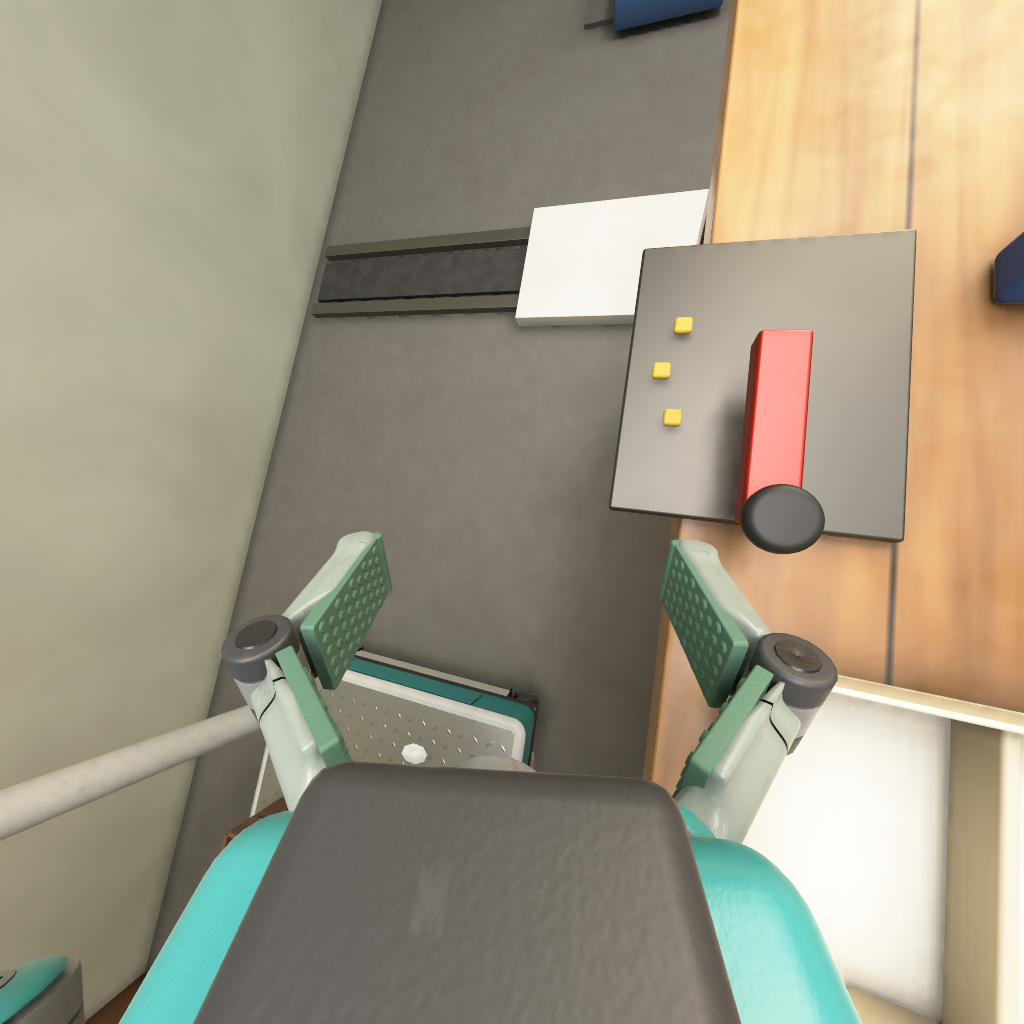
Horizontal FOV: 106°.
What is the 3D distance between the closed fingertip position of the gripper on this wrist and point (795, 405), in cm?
14.1

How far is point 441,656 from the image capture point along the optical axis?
102.7 cm

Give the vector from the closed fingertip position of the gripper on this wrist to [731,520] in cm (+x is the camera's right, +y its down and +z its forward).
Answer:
(11.4, -1.3, 7.1)

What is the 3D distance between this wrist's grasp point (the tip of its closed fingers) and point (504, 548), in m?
0.896

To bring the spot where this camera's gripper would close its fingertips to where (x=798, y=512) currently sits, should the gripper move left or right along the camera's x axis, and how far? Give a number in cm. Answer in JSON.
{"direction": "right", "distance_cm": 10.6}

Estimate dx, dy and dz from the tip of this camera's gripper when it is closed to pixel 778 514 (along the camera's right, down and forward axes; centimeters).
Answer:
(10.0, -1.7, 1.4)

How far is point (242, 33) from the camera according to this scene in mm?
1059

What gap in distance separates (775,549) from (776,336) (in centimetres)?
10.0

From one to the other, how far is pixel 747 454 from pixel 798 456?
0.019 meters

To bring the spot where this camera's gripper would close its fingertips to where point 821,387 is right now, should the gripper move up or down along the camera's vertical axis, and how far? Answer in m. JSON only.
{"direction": "up", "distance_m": 0.084}

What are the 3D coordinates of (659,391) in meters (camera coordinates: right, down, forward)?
(0.087, -0.071, 0.227)

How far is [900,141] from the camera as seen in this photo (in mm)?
221

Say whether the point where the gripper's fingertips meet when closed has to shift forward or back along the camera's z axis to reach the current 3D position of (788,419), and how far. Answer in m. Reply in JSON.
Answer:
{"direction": "forward", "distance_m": 0.033}

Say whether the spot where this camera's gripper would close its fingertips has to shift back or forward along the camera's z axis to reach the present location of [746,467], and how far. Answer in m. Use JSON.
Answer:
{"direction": "forward", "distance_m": 0.036}

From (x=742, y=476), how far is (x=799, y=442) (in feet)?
0.083

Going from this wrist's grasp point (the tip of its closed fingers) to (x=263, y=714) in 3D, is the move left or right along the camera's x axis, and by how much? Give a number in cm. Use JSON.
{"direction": "left", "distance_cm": 5.7}

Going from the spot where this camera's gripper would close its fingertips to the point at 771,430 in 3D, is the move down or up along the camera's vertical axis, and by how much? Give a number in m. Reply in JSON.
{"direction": "up", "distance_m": 0.054}

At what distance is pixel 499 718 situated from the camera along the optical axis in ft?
2.398

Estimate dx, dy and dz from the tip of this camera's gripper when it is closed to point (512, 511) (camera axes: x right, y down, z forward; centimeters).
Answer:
(-0.3, -1.9, 90.3)

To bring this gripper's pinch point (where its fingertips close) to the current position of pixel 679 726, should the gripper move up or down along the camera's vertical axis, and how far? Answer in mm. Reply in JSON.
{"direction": "down", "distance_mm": 96}
